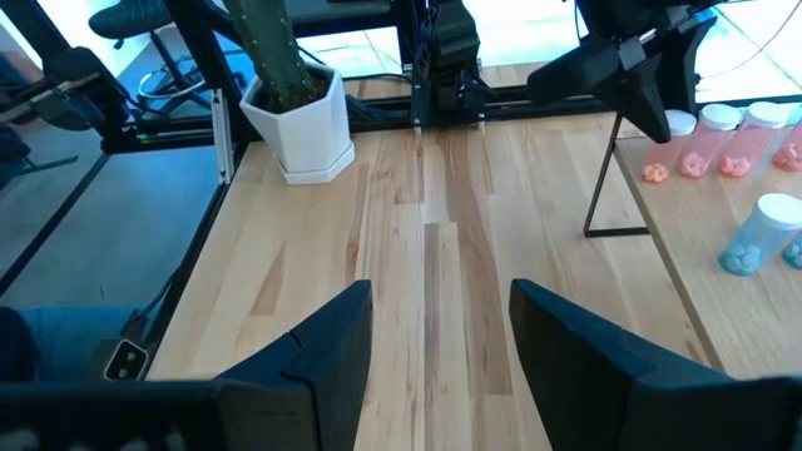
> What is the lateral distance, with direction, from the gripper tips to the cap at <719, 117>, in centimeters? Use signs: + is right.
23.4
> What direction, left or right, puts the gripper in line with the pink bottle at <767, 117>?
right
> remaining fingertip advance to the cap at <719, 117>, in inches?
9.2
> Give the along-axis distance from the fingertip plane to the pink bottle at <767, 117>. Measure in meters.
0.229
